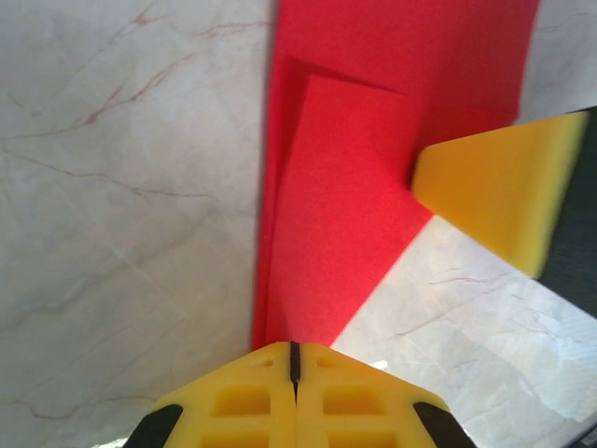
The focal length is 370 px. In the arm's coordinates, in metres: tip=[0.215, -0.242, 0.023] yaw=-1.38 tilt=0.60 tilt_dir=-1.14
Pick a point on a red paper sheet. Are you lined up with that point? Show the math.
Red paper sheet: pixel (378, 79)
Spot straight below the gripper: (281, 348)
Gap right in the image ≈ 0.028 m
Gap up in the image ≈ 0.068 m
Image right, in the arm's axes = (cos(yaw), sin(yaw)) = (cos(-1.38), sin(-1.38)) = (0.190, -0.982)
Image up, in the arm's axes = (-sin(yaw), cos(yaw)) = (0.982, 0.190)
Move = gap right × image right + gap up × image up = 0.028 × (0.190, -0.982) + 0.068 × (0.982, 0.190) = (0.072, -0.015) m
New position = tip + move = (0.215, -0.242) + (0.072, -0.015) = (0.287, -0.257) m
Distance to move = √(0.072² + (-0.015)²) = 0.074 m
Lined up (within 0.02 m)? 0.074 ≥ 0.02, so no
